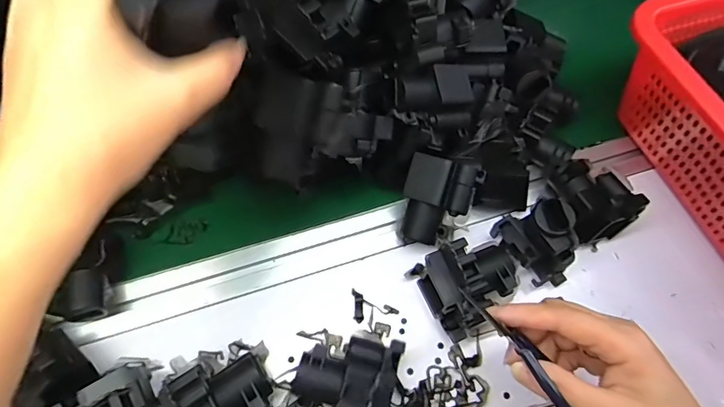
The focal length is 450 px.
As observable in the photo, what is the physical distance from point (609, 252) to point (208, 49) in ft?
1.21

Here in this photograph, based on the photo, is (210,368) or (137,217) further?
(137,217)

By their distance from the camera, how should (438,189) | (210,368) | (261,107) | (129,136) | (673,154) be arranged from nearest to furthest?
(129,136), (261,107), (210,368), (438,189), (673,154)

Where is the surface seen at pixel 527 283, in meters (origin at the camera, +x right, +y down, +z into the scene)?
(0.142, 0.068, 0.387)

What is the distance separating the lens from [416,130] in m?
0.36

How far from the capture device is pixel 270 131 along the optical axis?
0.30m

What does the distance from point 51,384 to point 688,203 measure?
0.53m

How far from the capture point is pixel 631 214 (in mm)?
366

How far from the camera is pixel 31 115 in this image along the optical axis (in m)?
0.16

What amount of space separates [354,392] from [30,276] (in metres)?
0.20

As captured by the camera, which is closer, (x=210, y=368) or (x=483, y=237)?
(x=210, y=368)

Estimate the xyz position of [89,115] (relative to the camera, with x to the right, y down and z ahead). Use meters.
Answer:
(-0.100, -0.032, 0.162)

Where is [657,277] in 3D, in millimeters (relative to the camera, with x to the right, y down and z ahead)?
(258, 64, 395)

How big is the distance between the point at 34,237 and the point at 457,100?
29.7cm

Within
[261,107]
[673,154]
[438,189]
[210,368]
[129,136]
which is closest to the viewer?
[129,136]

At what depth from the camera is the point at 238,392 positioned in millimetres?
309

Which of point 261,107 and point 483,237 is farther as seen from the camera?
point 483,237

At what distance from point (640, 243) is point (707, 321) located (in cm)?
8.0

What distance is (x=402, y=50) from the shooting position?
0.35m

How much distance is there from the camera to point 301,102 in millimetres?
285

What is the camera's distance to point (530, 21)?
18.41 inches

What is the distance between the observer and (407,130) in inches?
14.16

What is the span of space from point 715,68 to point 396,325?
353 mm
